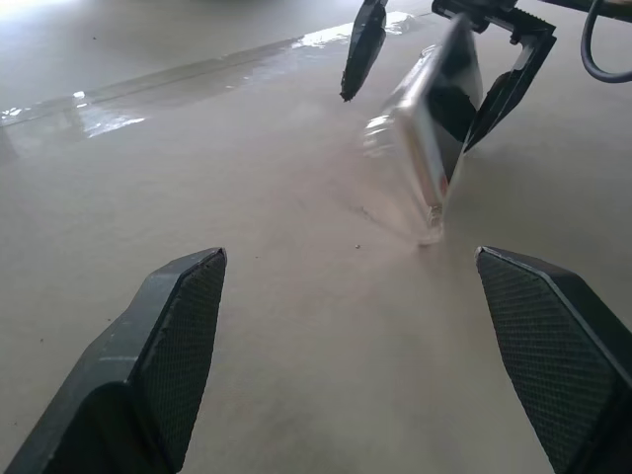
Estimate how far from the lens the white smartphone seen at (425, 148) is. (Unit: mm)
162 mm
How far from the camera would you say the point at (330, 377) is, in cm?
13.0 cm
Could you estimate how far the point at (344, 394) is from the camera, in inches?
5.0 in
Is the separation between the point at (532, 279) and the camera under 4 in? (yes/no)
yes
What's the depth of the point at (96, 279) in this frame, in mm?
147 mm
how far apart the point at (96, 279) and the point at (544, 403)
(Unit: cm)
14.7 cm
